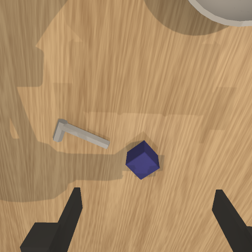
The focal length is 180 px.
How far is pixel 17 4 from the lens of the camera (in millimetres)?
142

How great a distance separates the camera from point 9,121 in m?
0.19

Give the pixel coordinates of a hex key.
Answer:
(78, 132)

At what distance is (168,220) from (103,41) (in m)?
0.22

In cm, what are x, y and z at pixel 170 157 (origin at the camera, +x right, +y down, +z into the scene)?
(4.8, 3.4, 18.8)

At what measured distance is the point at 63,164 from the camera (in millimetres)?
203

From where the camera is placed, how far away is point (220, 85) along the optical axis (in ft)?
0.51

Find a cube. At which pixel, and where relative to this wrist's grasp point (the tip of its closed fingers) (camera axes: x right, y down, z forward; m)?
(142,160), offset (-0.001, -0.023, 0.031)

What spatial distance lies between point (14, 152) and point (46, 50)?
121mm

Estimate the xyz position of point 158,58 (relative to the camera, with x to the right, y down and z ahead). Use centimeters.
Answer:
(2.7, -5.8, 14.9)

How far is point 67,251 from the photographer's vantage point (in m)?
0.27

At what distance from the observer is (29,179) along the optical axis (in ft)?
0.71

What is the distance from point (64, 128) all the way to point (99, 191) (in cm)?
9.1

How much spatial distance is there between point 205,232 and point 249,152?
0.419 feet

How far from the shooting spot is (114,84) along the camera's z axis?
161mm

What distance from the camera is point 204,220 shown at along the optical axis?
0.727 feet
